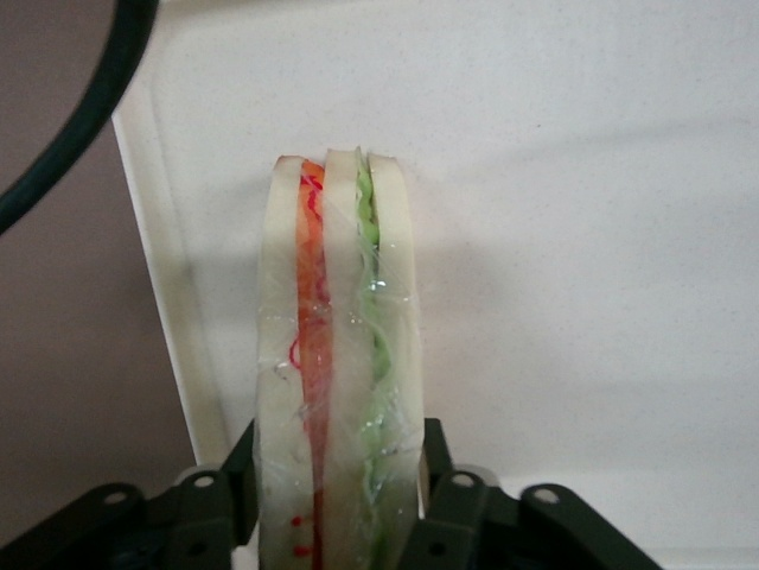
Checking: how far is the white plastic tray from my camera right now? About 17 cm.
